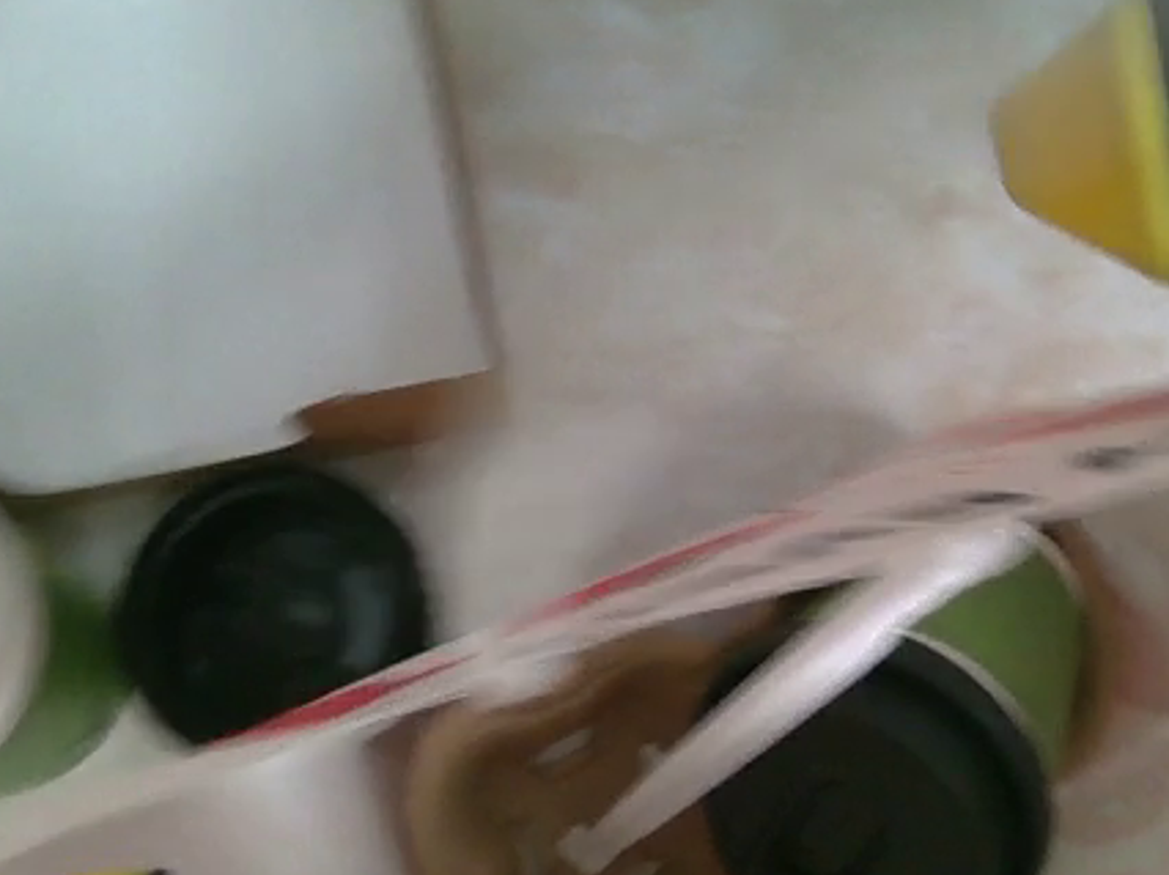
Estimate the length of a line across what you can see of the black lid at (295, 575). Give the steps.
True size ~ 8.5 cm
Endpoints: (123, 652), (398, 529)
Apparent size = sqrt((398 - 123)**2 + (652 - 529)**2) = 301 px
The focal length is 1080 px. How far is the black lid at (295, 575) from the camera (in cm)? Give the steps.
Distance = focal length * true size / apparent size = 1080 * 8.5 / 301 = 30.5 cm
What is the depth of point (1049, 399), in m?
0.395
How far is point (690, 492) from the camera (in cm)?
37.3
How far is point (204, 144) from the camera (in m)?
0.360
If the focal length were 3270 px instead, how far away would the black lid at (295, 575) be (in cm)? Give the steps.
Distance = focal length * true size / apparent size = 3270 * 8.5 / 301 = 92.3 cm
